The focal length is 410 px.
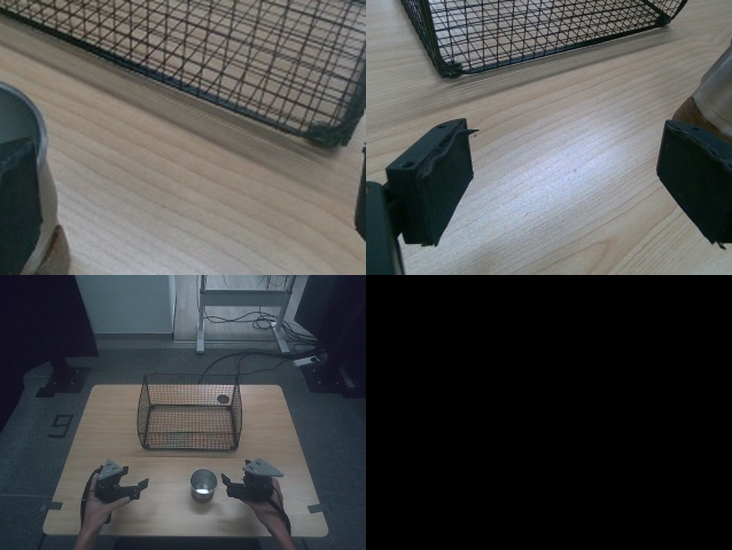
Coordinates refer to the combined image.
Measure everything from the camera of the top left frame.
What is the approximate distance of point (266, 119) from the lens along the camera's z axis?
25.0 cm

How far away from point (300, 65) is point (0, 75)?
211 mm

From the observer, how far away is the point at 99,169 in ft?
0.746

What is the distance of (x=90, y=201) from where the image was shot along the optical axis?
21.4cm

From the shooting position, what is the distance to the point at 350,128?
0.773 feet

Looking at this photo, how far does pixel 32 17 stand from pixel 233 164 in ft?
0.676

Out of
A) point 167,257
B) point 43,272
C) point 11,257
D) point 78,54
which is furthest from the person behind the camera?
point 78,54

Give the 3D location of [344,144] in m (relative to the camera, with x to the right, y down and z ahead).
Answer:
(0.093, 0.004, 0.239)

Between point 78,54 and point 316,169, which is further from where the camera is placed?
point 78,54

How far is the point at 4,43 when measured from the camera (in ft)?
0.975

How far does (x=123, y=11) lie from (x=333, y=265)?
9.57 inches

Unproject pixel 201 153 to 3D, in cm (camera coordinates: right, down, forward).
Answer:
(1.1, 0.9, 23.9)

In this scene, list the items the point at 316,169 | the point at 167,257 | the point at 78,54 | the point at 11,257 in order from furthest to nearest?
the point at 78,54 → the point at 316,169 → the point at 167,257 → the point at 11,257

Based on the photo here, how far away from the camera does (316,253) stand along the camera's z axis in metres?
0.202

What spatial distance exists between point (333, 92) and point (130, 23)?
0.160m

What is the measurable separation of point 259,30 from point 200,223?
0.575 feet

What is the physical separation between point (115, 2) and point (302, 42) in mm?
155

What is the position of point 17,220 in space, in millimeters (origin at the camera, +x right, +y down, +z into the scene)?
(-33, 17, 79)

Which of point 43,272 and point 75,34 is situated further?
point 75,34

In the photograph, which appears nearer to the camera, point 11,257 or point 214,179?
point 11,257

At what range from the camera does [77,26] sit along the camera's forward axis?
1.027 ft

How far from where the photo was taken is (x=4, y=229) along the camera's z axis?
0.241 feet

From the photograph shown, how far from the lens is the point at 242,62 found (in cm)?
29.2
